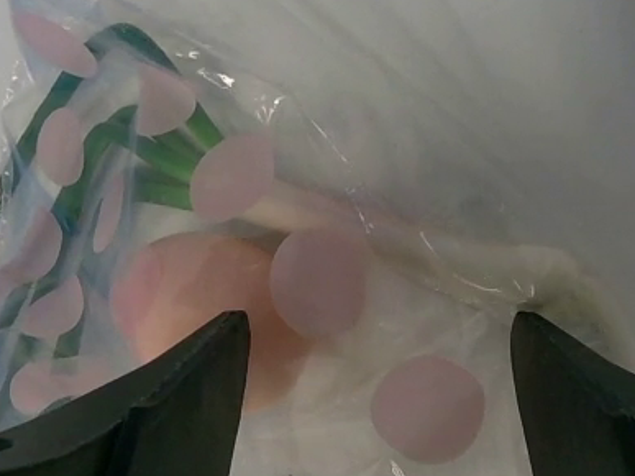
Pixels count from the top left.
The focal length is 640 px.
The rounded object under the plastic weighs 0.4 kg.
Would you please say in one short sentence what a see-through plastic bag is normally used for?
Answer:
It is used for holding and carrying items.
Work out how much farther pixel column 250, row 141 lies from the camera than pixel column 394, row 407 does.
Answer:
The extra depth of pixel column 250, row 141 over pixel column 394, row 407 is 0.027 m.
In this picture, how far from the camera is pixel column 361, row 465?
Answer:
In this image, the depth of pixel column 361, row 465 is roughly 0.161 m.
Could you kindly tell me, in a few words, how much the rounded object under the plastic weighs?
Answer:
0.4 kg
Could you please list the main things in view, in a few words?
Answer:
Dotted plastic bag, pinkish rounded object, green stalks, gripper fingers
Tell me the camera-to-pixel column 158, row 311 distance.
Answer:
From the viewpoint of this photo, pixel column 158, row 311 is 0.173 m away.
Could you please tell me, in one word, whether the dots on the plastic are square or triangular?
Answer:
Round
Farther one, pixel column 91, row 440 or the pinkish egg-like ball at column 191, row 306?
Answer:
Between the pinkish egg-like ball at column 191, row 306 and pixel column 91, row 440, the one that lies farther from the camera is the pinkish egg-like ball at column 191, row 306.
